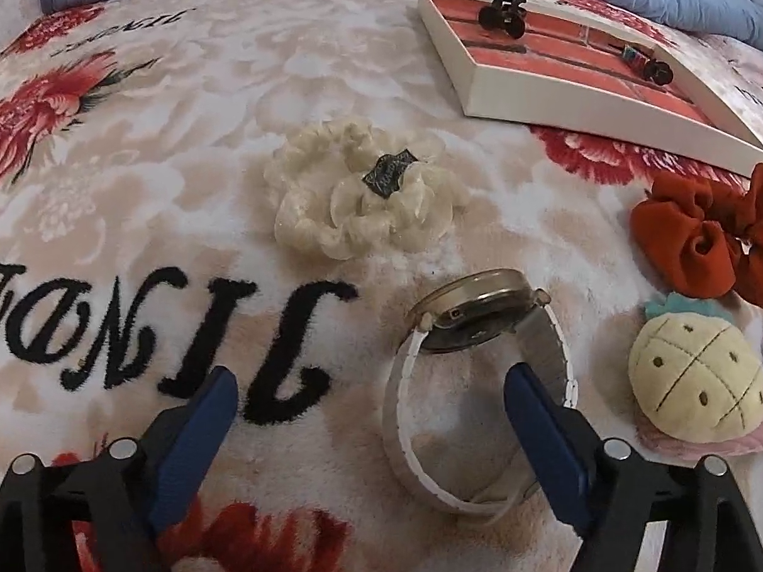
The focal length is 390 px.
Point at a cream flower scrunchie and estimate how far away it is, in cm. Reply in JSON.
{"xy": [328, 213], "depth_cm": 14.4}
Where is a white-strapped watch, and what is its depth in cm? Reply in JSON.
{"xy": [475, 309], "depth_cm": 10.9}
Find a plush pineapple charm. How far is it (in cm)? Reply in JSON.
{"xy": [695, 357], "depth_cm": 9.0}
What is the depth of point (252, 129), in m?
0.201
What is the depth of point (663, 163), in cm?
21.6
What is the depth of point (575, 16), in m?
0.336
